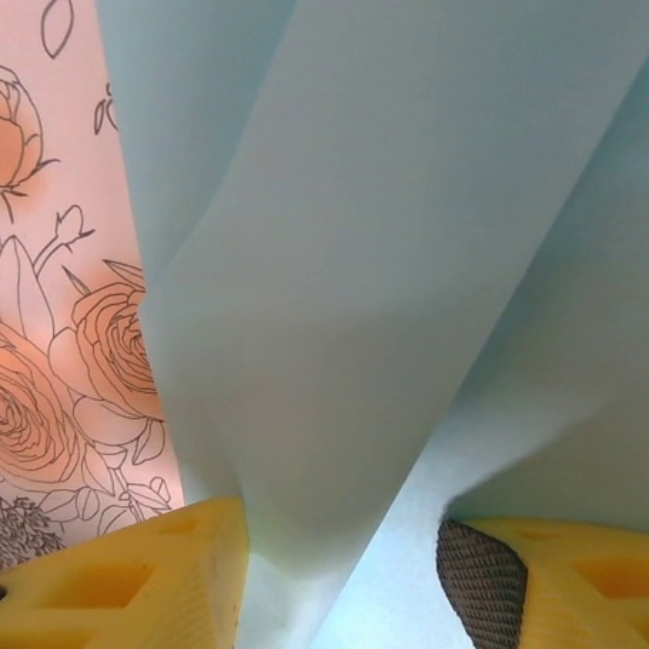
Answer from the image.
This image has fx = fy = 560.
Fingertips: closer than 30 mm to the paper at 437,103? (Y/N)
N
